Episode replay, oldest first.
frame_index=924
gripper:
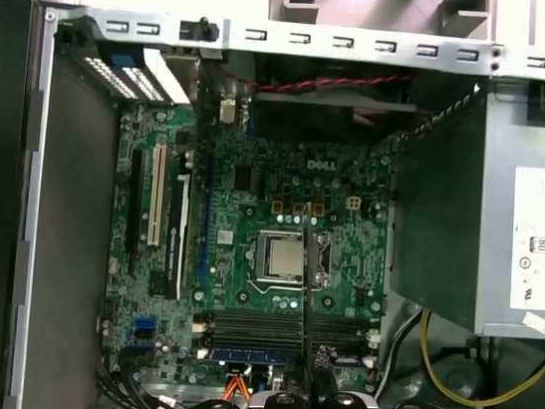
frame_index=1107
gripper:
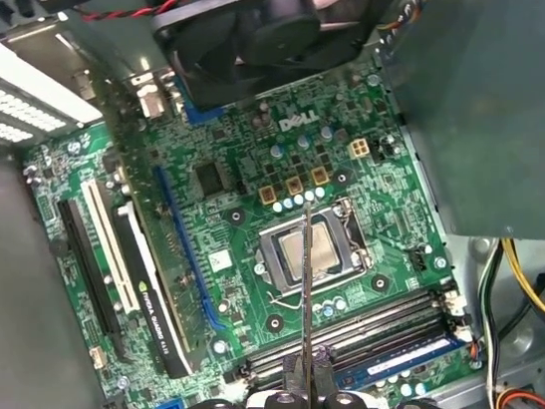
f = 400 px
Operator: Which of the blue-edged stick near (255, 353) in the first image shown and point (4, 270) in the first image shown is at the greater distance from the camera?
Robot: Looks like the blue-edged stick near (255, 353) in the first image shown.
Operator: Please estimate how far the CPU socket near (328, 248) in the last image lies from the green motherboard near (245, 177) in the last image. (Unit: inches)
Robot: Around 2.8 in.
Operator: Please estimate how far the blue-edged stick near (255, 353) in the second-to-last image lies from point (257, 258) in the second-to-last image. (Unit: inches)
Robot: I get 3.2 in.
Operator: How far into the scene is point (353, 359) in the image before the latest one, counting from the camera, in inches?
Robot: I'd estimate 13.0 in.
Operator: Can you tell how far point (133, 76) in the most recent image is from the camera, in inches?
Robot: The camera is 8.9 in from point (133, 76) in the most recent image.
